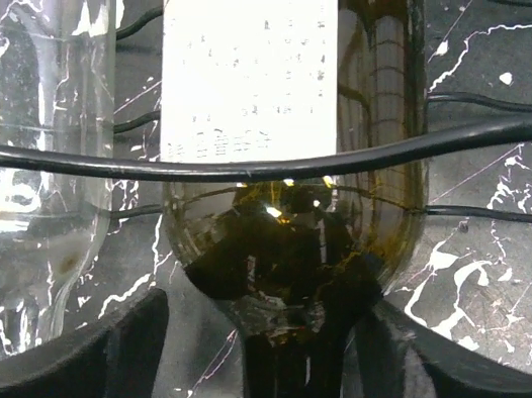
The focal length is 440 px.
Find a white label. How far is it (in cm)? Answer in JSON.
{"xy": [249, 61], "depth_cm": 9.6}
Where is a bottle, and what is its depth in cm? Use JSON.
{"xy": [293, 247], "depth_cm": 10.1}
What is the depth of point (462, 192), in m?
0.168
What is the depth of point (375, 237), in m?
0.104
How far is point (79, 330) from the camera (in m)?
0.103
